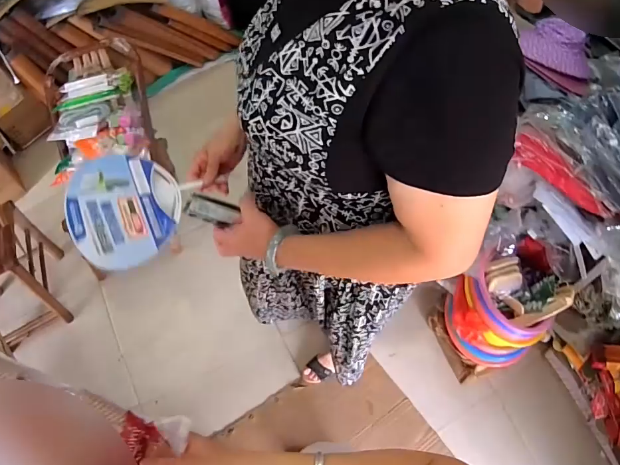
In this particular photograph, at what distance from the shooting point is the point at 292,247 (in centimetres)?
53.9

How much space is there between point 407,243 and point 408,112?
0.545ft

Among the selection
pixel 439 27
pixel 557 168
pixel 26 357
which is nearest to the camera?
pixel 439 27

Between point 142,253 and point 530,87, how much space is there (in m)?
1.100

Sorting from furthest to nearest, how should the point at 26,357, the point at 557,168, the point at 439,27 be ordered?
1. the point at 26,357
2. the point at 557,168
3. the point at 439,27

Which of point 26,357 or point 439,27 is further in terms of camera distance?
point 26,357

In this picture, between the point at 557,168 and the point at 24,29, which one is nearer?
the point at 557,168

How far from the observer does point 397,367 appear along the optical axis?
1367 millimetres

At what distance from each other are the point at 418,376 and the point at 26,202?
2.036 metres

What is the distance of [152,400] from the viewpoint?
1328 mm

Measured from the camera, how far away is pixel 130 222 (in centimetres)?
62.4

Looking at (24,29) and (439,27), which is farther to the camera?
(24,29)

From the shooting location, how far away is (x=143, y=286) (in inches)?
61.83

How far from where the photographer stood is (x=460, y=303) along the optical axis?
1.250 metres

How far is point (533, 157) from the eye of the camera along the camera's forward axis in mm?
953

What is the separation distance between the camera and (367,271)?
1.644 ft

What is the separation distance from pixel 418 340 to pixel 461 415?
0.329 metres

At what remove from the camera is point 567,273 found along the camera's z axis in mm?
1096

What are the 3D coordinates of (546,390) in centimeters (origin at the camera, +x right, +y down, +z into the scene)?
(95.6, 59.4, 133.7)

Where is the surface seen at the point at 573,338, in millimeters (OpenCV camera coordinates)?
(931, 342, 1175)

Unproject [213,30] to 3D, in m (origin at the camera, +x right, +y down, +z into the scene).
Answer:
(-0.568, -1.282, 2.291)

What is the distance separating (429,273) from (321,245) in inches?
5.51

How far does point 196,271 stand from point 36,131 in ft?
4.761
